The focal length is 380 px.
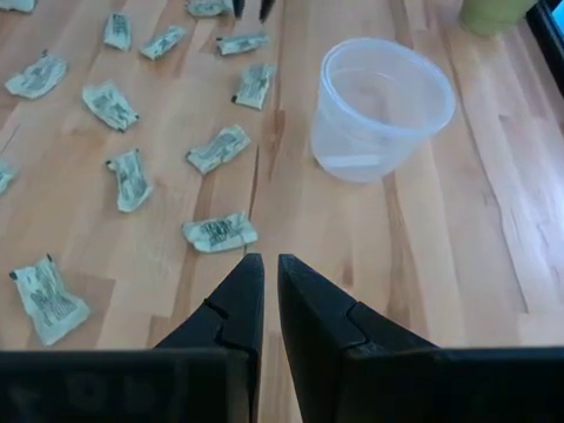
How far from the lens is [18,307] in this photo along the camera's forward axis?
0.23m

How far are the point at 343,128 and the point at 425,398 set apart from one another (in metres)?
0.26

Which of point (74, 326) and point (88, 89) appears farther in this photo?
point (88, 89)

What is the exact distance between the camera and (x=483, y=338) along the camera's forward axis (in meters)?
0.30

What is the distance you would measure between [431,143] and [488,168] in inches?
2.33

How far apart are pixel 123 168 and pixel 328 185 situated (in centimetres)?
17.5

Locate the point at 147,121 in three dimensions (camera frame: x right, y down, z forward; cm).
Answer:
(-12.2, -8.2, 33.6)

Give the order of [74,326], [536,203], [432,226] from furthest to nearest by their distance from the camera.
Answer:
[536,203] > [432,226] > [74,326]

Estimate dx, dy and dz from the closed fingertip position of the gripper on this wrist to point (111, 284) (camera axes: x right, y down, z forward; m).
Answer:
(-0.118, 0.033, 0.146)

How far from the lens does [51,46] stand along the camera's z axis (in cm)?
35.9

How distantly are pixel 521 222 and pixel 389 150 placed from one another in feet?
0.55

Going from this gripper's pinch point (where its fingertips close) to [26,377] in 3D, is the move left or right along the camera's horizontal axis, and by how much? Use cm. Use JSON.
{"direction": "left", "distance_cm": 2.1}

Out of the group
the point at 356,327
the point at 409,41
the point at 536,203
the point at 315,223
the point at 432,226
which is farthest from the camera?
the point at 409,41

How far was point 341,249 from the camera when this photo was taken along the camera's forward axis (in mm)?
314

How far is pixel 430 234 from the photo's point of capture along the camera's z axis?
34.1cm

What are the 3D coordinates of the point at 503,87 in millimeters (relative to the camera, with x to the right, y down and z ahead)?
(260, -147, 478)

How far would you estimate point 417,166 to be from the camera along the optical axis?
381 mm

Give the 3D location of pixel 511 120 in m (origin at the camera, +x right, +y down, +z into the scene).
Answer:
(0.253, -0.101, 0.449)

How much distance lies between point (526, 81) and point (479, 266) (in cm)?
29.1

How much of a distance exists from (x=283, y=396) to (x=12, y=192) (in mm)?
249

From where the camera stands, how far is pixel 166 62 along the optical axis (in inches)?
15.00

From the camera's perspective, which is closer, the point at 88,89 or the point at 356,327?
the point at 356,327

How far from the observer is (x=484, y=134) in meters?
0.43

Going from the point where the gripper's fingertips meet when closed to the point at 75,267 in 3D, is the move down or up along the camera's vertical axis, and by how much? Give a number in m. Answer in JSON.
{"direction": "down", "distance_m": 0.022}

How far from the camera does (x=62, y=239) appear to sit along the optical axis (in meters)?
0.26

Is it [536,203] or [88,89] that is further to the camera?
[536,203]

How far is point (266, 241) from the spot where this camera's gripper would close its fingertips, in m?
0.19
